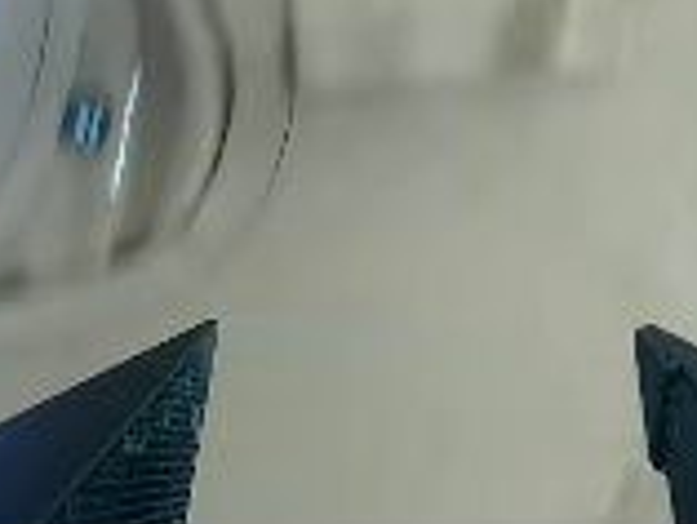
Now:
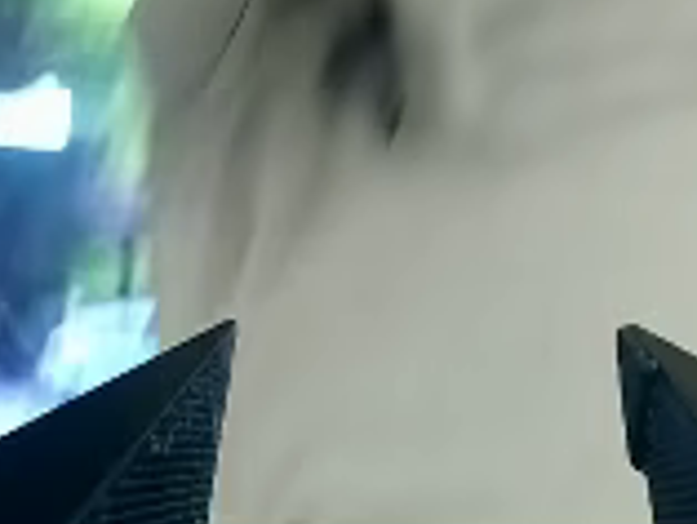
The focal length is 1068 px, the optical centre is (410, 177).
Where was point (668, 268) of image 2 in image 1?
[317, 212]
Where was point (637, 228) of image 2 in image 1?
[288, 168]
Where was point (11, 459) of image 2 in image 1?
on the gripper
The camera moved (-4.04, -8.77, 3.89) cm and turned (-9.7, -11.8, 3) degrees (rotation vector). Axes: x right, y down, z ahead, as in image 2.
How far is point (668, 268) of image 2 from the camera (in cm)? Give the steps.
Same point in image 1: (317, 212)
Lens distortion: small
With the camera's turn undone = (317, 212) rotated by (9.7, 11.8, -3) degrees = (536, 29)
Parallax in y = 29 - 268 = -239 px
Pixels from centre = 29 - 177 = -148 px
Depth = (focal length × move down - pixels from centre × move ahead) / parallax = (1068 × (-8.77) - (-148) × 3.89) / (-239) = (-9366.36 - (-575.72)) / (-239) = -8790.64 / (-239) = 36.8 cm
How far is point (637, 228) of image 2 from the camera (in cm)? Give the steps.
Same point in image 1: (288, 168)
Lens distortion: small
With the camera's turn undone = (288, 168) rotated by (9.7, 11.8, -3) degrees = (504, -14)
Parallax in y = -14 - 228 = -242 px
Pixels from centre = -14 - 177 = -191 px
Depth = (focal length × move down - pixels from centre × move ahead) / parallax = (1068 × (-8.77) - (-191) × 3.89) / (-242) = (-9366.36 - (-742.99)) / (-242) = -8623.37 / (-242) = 35.6 cm
